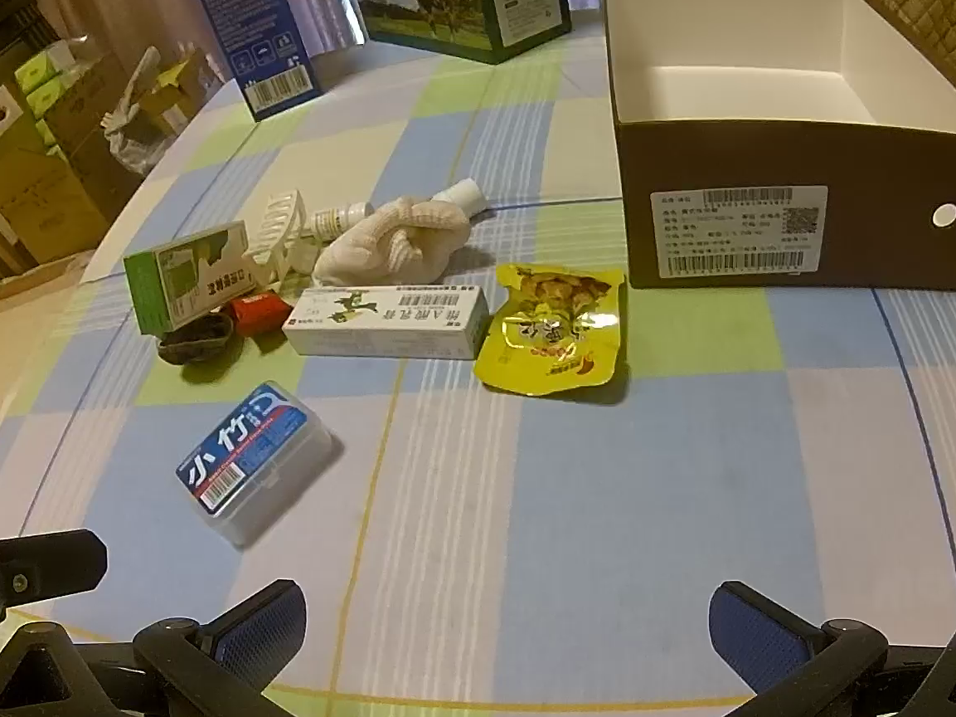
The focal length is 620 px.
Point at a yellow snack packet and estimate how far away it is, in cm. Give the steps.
Pixel: (557, 334)
Opposite edges: (490, 327), (621, 336)
Span in the image = √((621 − 490)² + (336 − 327)²) = 131 px
Physical span ≈ 7.7 cm
Depth = focal length × physical span / span in the image = 620 × 7.7 / 131 = 36.4 cm
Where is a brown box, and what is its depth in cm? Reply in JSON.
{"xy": [792, 139], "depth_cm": 27.0}
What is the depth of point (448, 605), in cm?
28.4
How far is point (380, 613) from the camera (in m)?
0.29
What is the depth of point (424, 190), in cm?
48.6
